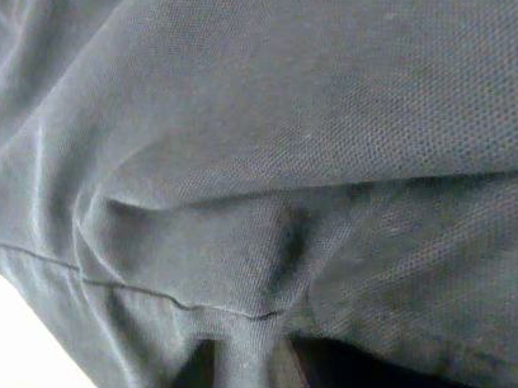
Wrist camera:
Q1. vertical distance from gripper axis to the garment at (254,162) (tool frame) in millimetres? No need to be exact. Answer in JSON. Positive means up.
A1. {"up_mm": 37}

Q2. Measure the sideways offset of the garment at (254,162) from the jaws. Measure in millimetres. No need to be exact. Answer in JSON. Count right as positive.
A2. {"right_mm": 2}

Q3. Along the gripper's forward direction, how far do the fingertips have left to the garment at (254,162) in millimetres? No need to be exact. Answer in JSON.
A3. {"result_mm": 28}

